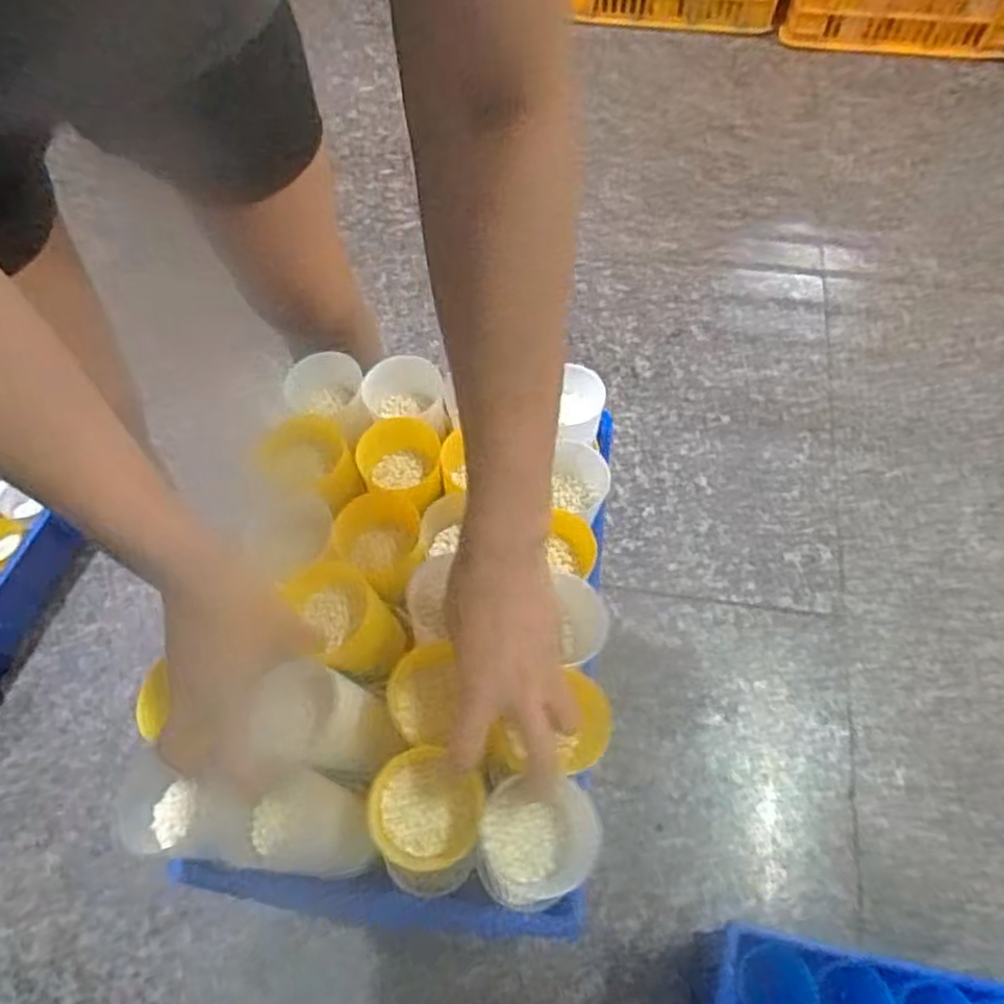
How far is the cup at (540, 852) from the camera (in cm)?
43.8
